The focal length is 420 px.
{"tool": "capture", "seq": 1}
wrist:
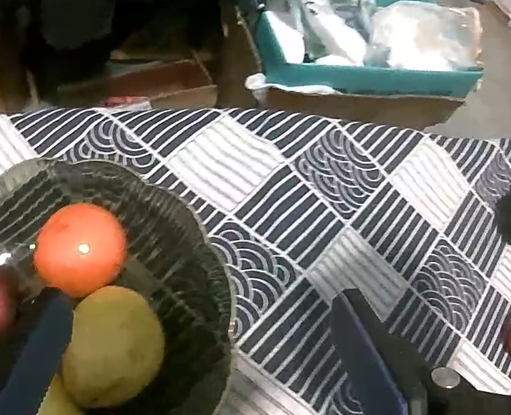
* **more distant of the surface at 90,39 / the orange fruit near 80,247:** the surface at 90,39
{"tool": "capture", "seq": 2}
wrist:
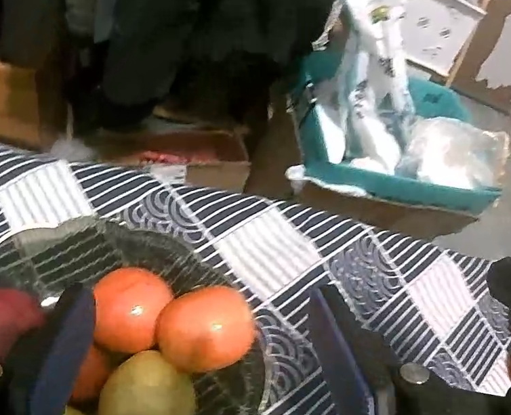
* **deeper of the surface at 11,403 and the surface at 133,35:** the surface at 133,35
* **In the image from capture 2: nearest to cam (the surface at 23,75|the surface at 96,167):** the surface at 96,167
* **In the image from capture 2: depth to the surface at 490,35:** 1481 mm
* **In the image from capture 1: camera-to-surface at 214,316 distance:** 267 mm
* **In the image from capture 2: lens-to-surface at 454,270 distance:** 428 mm
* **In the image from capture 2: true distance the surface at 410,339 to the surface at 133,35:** 463 mm
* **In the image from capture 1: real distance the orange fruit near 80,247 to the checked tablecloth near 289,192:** 168 mm
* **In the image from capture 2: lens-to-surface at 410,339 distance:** 378 mm
